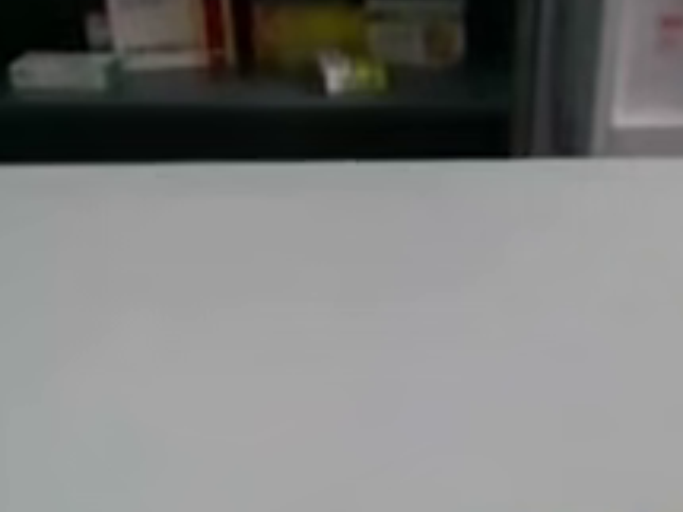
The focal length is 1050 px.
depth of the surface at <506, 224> about 40.8cm
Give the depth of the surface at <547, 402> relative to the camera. about 30.5cm
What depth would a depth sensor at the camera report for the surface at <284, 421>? about 30.3cm
